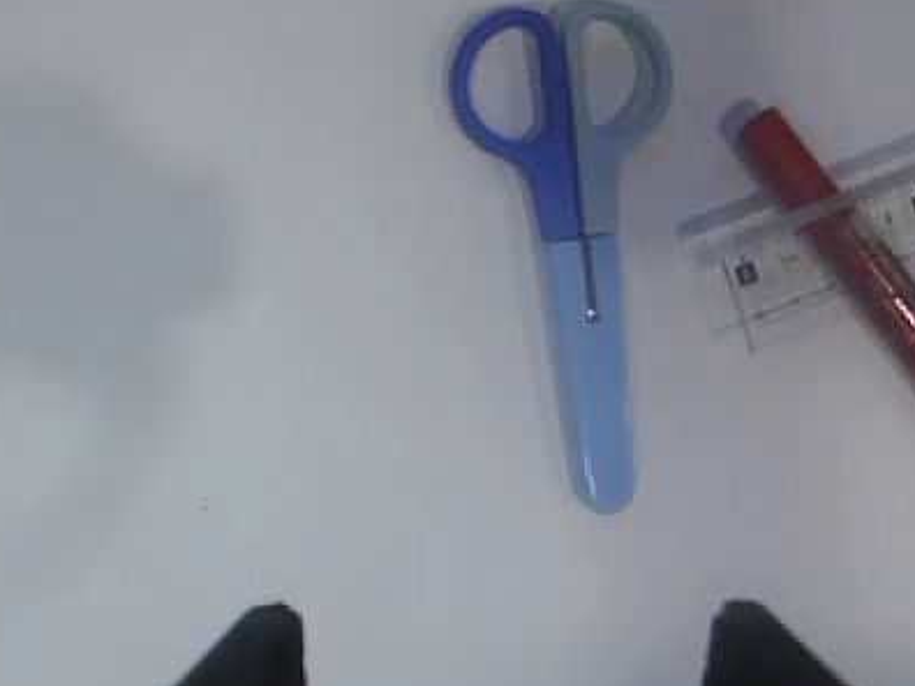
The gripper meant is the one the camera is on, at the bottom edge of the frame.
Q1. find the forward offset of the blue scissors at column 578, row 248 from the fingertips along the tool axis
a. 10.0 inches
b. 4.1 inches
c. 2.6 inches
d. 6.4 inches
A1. d.

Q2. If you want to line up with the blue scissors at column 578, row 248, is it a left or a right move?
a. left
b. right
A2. b.

